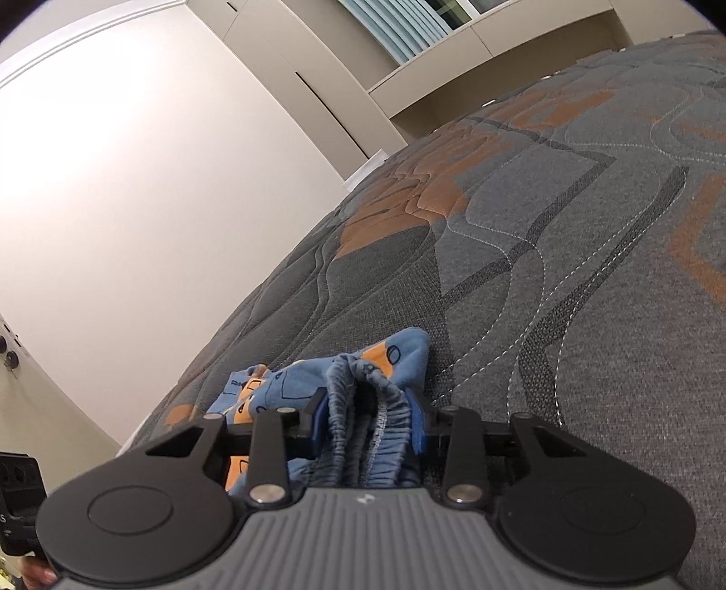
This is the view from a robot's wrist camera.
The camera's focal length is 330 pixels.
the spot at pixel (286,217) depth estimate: 6 ft
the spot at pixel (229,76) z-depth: 5 ft
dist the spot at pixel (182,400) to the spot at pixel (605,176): 2 ft
